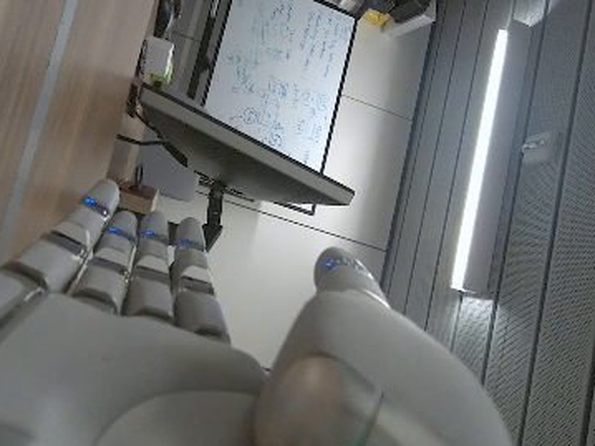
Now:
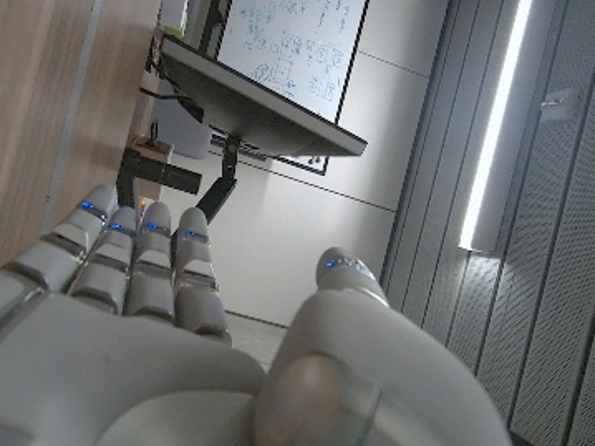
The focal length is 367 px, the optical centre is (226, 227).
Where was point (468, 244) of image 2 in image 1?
[460, 285]
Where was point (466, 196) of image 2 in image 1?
[455, 235]
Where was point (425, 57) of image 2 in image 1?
[407, 100]
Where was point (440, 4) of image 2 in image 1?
[419, 52]
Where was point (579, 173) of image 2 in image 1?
[565, 213]
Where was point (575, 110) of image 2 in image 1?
[556, 152]
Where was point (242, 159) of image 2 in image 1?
[230, 201]
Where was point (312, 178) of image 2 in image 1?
[301, 217]
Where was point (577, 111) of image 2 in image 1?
[558, 153]
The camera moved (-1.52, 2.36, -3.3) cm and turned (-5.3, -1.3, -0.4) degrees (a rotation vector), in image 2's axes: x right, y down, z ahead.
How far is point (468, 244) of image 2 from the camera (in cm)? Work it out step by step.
In image 1: (460, 285)
Lens distortion: small
Corrected for the turn = (460, 285) rotated by (5.3, 1.3, 0.4) degrees = (469, 253)
Shift in y = 253 - 244 = 9 px, too small to triangulate
Estimated depth: about 169.4 cm
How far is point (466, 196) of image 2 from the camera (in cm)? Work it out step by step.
In image 1: (455, 235)
Lens distortion: small
Corrected for the turn = (455, 235) rotated by (5.3, 1.3, 0.4) degrees = (467, 203)
Shift in y = 203 - 196 = 7 px, too small to triangulate
Estimated depth: about 190.3 cm
